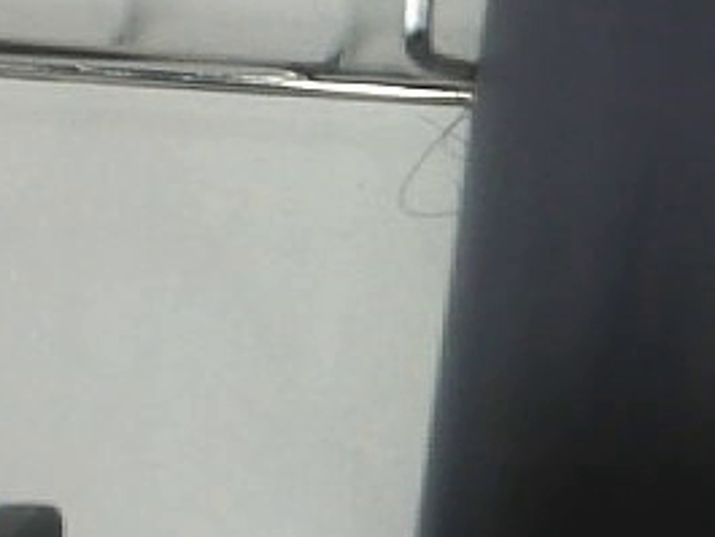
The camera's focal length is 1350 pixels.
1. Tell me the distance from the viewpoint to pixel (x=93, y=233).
around 22.7 centimetres
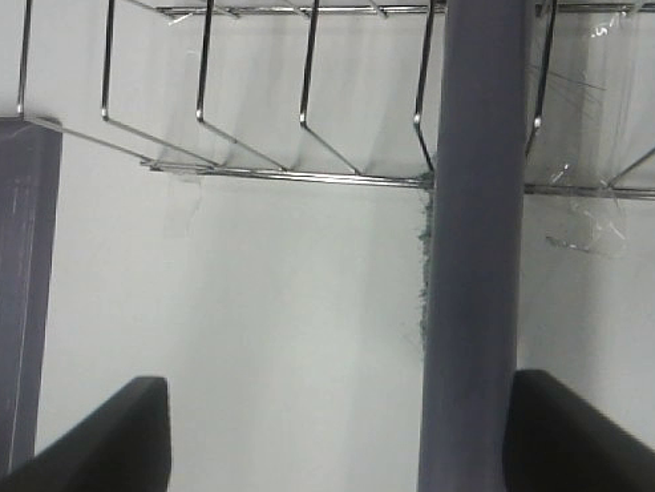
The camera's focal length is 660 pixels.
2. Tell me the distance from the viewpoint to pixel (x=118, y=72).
around 35.3 centimetres
